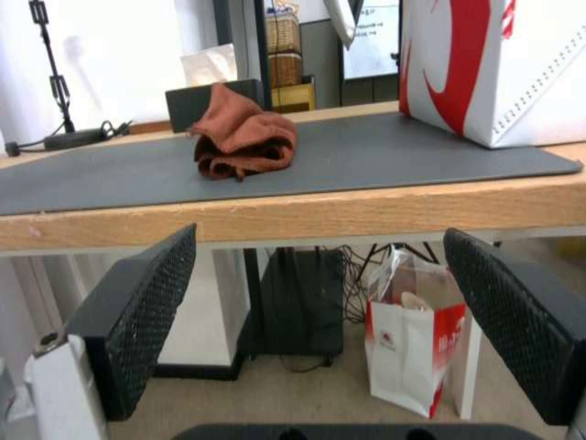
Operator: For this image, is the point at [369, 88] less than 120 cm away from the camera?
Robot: No
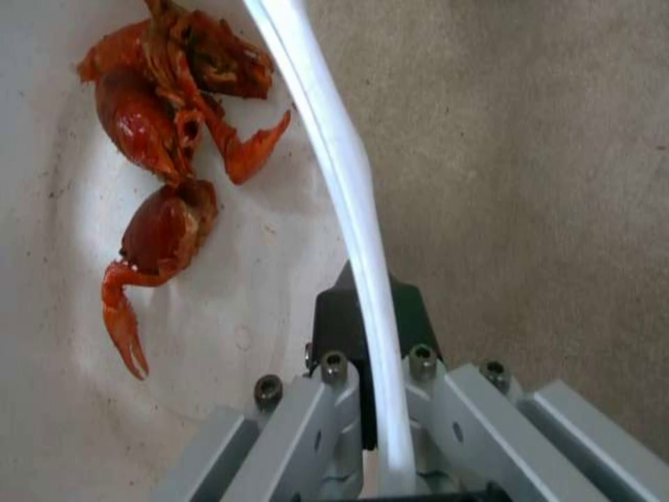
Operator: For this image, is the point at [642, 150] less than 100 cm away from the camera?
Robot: Yes
